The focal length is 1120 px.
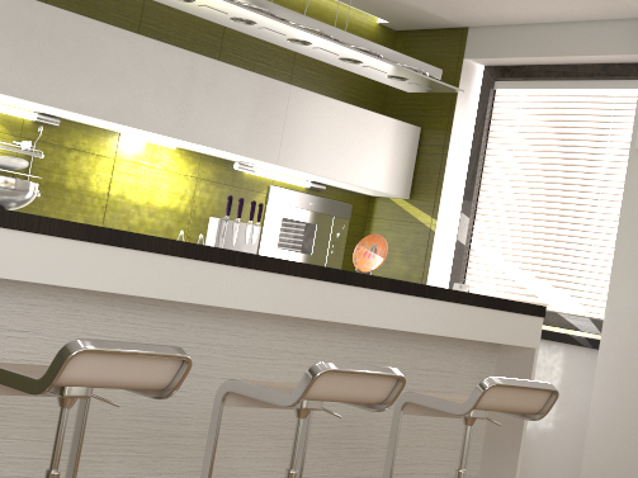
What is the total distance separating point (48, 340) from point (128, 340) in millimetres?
301

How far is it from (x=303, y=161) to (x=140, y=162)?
0.88 m

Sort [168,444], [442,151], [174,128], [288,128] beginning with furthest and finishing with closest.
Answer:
[442,151] → [288,128] → [174,128] → [168,444]

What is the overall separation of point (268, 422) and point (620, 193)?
254 centimetres

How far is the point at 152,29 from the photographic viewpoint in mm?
5670

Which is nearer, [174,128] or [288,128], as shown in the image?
[174,128]

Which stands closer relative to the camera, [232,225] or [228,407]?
[228,407]

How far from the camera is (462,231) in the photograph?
651cm

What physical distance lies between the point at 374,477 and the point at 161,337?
4.27 feet

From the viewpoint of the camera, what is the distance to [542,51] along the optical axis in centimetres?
610

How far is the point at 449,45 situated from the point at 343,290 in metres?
2.81

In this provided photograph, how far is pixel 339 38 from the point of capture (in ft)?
14.6

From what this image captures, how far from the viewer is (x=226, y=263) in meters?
3.80

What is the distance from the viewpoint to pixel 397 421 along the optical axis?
4.13m

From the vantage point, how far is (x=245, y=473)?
4223mm

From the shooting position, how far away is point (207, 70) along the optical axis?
5513 millimetres

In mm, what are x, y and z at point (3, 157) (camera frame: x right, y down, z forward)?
(-1397, -361, 5015)

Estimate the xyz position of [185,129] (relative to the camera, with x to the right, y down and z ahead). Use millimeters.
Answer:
(-644, -530, 5457)

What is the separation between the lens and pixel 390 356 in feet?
15.5

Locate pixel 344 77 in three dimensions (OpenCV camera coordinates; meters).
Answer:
(0.15, -0.95, 6.62)

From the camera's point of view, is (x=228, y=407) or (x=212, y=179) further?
(x=212, y=179)

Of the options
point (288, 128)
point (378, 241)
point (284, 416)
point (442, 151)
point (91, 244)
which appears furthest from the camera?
point (442, 151)

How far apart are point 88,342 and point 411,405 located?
1.77 meters
